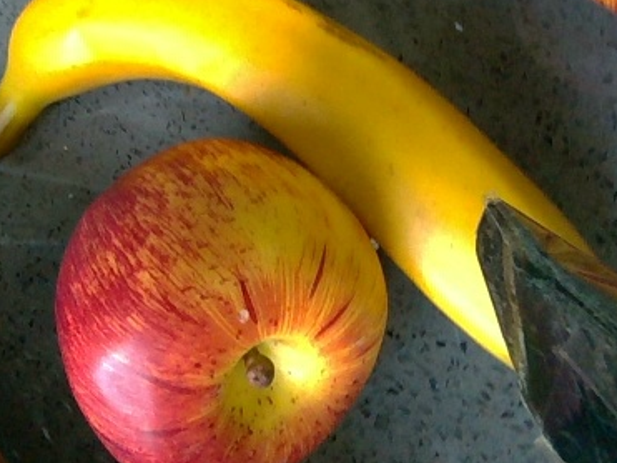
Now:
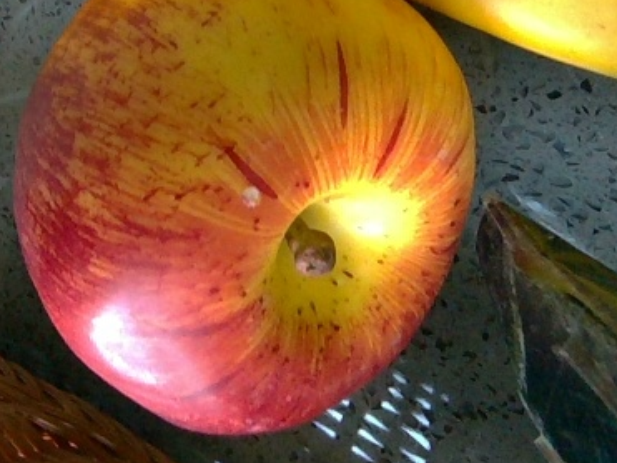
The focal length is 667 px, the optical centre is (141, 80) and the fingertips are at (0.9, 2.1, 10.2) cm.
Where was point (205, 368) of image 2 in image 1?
[166, 416]
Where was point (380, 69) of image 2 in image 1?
[343, 272]
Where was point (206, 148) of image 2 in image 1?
[229, 275]
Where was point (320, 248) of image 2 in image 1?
[266, 369]
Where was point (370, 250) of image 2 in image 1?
[289, 390]
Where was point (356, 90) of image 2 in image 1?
[325, 279]
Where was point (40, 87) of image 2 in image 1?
[124, 192]
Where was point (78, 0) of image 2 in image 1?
[134, 133]
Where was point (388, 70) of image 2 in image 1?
[347, 276]
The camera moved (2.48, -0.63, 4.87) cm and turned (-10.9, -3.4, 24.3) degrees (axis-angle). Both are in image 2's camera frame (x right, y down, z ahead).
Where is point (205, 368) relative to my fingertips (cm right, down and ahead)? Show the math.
Match in image 1: (166, 416)
Lens distortion: small
Corrected for the turn = (166, 416) rotated by (10.9, 3.4, -24.3) degrees = (304, 230)
Shift in y = 230 - 368 = -138 px
Pixels from centre = 230 - 80 = 150 px
Depth = (focal length * move down - pixels from centre * move ahead) / shift = (667 * (-0.63) - 150 * 4.87) / (-138) = (-420.21 - 730.5) / (-138) = -1150.71 / (-138) = 8.3 cm
Right of the camera = (x - centre x) * depth / focal length = (205 - 141) * 8.3 / 667 = 0.8 cm
Down from the camera = (y - centre y) * depth / focal length = (368 - 80) * 8.3 / 667 = 3.6 cm
Offset = (right, down, depth) - fingertips = (0.8, 3.6, 8.3) - (0.9, 2.1, 10.2) = (-0.1, 1.5, -1.9) cm
If I closed now, would that point be between the fingertips? yes
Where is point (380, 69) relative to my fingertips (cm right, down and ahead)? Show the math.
Match in image 1: (343, 272)
Lens distortion: small
Corrected for the turn = (343, 272) rotated by (10.9, 3.4, -24.3) degrees = (416, 40)
Shift in x = 416 - 380 = 36 px
Pixels from centre = 416 - 141 = 275 px
Depth = (focal length * move right - pixels from centre * move ahead) / shift = (667 * 2.48 - 275 * 4.87) / 36 = (1654.16 - 1339.25) / 36 = 314.91 / 36 = 8.7 cm
Right of the camera = (x - centre x) * depth / focal length = (380 - 141) * 8.7 / 667 = 3.1 cm
Down from the camera = (y - centre y) * depth / focal length = (69 - 80) * 8.7 / 667 = -0.1 cm
Offset = (right, down, depth) - fingertips = (3.1, -0.1, 8.7) - (0.9, 2.1, 10.2) = (2.2, -2.2, -1.5) cm
If I closed now, would that point be between the fingertips? no
